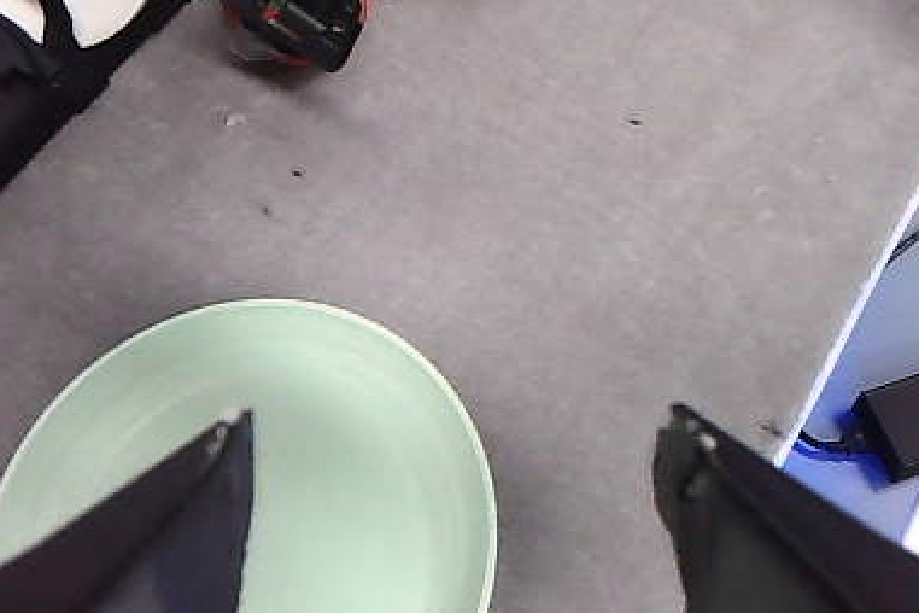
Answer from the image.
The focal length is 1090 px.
The green plate at <358, 549> stays still: does the gripper need to go right to line up with it?
=> No
Advancing 10 cm: do the gripper fingertips pass the green plate at <358, 549>?
=> No
With this view, which vertical direction should the gripper go to line up with the green plate at <358, 549>?
=> Down
